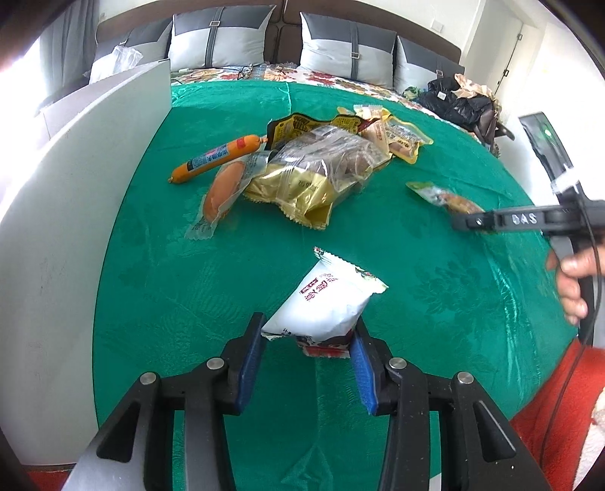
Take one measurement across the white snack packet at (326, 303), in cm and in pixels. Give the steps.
True size ≈ 3.9 cm
Edge pixels: (303, 340), (353, 264)
Apparent size = √((353 − 303)² + (340 − 264)²) = 91 px
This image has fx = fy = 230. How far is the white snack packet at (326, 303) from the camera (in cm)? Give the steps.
Distance = focal length × true size ÷ apparent size = 230 × 3.9 ÷ 91 = 9.9 cm
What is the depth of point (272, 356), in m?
0.123
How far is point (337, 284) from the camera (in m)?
0.098
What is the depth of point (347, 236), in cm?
18.4
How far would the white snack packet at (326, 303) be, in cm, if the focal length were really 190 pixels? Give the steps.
Distance = focal length × true size ÷ apparent size = 190 × 3.9 ÷ 91 = 8.1 cm
